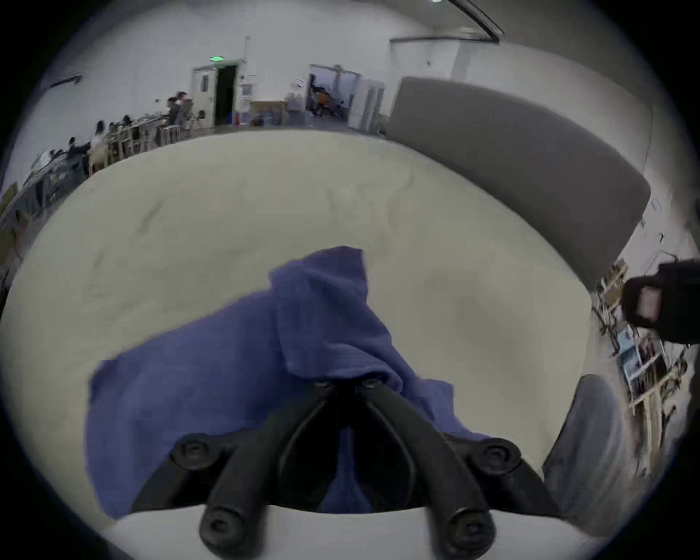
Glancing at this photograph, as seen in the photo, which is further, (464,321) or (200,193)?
(200,193)

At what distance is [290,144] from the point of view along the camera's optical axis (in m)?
0.605

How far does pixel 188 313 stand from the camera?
14.6 centimetres

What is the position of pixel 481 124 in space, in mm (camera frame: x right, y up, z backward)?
(585, 695, -619)

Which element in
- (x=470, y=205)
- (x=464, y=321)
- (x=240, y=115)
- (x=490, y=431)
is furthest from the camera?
(x=240, y=115)

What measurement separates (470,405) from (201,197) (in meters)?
0.468

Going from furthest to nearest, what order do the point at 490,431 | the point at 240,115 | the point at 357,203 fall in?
1. the point at 240,115
2. the point at 357,203
3. the point at 490,431

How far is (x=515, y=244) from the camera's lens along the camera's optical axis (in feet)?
1.315

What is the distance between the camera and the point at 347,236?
26.3 cm

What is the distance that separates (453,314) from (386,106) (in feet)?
28.049

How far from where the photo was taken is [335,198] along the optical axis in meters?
0.337

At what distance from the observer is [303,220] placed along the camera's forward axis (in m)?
0.273

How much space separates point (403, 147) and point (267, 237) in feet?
3.723

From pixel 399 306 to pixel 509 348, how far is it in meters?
0.150

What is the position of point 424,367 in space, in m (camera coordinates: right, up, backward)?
(0.063, -0.073, -0.159)

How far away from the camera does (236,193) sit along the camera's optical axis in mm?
302

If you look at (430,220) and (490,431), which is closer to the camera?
(490,431)

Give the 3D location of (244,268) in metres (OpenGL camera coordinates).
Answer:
(-0.109, 0.013, -0.195)

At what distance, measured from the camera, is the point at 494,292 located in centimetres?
25.2

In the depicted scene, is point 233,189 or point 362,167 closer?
point 233,189

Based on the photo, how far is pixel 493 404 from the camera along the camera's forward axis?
5.65 inches

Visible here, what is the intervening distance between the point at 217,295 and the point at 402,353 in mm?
173

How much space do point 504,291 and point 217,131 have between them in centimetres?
640.4
